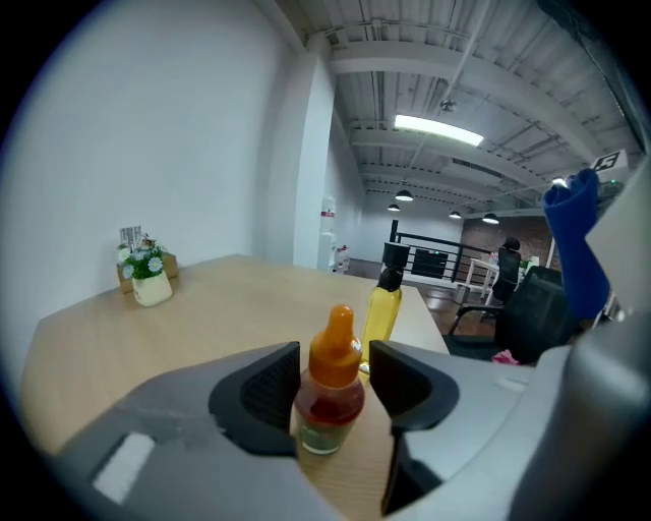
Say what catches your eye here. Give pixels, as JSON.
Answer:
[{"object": "bottle", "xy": [330, 392]}]

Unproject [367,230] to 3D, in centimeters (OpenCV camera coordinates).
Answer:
(121.9, -104.1, 471.6)

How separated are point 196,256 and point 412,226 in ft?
17.471

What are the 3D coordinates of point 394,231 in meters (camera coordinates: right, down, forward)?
(1.542, -0.757, 3.448)

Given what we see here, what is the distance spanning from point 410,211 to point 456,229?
67.92 inches

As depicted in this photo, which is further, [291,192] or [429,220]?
[429,220]

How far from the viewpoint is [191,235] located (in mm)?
575

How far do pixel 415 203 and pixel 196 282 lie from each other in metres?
5.503

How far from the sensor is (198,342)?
220 millimetres

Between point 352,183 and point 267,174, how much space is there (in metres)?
3.122

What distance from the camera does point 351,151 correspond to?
2.807 m

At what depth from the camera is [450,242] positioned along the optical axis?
2.687 meters

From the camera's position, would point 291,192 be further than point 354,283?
Yes

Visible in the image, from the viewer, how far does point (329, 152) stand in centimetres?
207.0

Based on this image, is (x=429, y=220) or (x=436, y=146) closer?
(x=436, y=146)

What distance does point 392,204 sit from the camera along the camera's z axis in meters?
4.445

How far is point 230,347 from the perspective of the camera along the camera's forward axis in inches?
9.09

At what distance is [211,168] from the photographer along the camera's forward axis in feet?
1.912
